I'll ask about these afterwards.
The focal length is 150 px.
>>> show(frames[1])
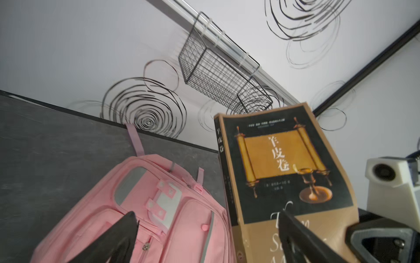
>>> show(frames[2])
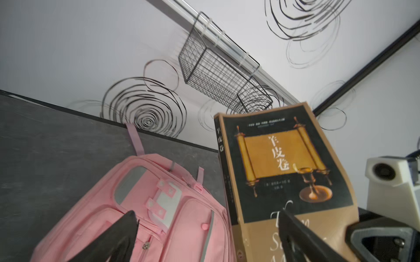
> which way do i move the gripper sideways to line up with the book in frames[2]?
Right
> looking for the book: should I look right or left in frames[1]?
Right
